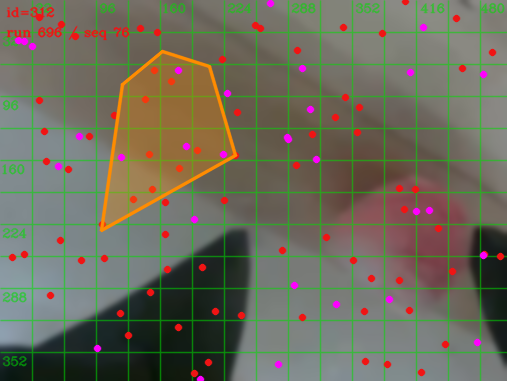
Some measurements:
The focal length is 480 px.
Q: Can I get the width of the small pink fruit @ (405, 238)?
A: 2.8 centimeters.
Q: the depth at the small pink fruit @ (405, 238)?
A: 10.0 centimeters.
